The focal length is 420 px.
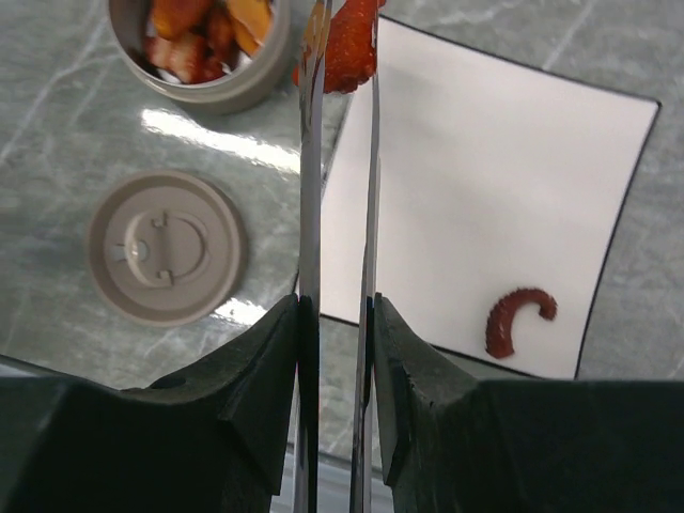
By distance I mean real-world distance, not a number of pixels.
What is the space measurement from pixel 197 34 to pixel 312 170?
0.611ft

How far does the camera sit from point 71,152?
1.039ft

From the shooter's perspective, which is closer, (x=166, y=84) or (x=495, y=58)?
(x=166, y=84)

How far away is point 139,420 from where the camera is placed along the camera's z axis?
42mm

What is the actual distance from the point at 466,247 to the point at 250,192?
0.543 feet

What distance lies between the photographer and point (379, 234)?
1.000 ft

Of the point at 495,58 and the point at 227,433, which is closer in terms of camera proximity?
the point at 227,433

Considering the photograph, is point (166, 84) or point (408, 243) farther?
point (408, 243)

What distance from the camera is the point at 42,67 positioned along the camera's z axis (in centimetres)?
31.5

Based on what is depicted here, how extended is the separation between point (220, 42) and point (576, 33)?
262mm

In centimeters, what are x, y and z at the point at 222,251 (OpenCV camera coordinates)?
(-9.3, -0.2, 30.6)

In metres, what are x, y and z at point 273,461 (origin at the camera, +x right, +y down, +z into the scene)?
(-0.017, 0.045, 0.090)

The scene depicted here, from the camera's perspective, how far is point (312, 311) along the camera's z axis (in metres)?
0.139

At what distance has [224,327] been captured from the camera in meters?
0.321

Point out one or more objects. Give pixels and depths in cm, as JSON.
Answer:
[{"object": "white plate", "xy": [492, 160], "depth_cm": 30.4}]

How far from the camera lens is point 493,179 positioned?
0.999 ft

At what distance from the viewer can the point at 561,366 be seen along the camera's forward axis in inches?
11.75

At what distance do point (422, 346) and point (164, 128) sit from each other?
0.294 meters
